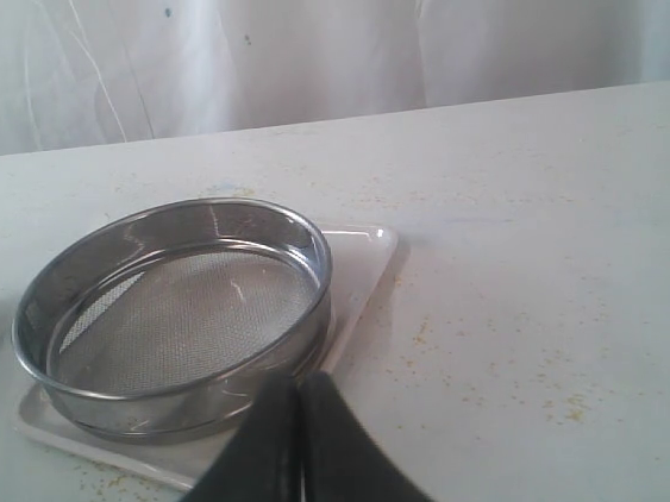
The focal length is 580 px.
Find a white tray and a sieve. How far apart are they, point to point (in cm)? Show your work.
White tray: at (362, 249), depth ≈ 46.5 cm
Sieve: at (152, 330), depth ≈ 42.4 cm
Offset in the image plane ≈ 16.7 cm
Depth offset = 46.5 - 42.4 = 4.1 cm
Total distance = √(offset in the image plane² + depth offset²) = √(16.7² + 4.1²) = 17.2 cm
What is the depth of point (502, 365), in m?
0.342
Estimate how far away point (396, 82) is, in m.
0.740
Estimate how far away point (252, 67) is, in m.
0.769
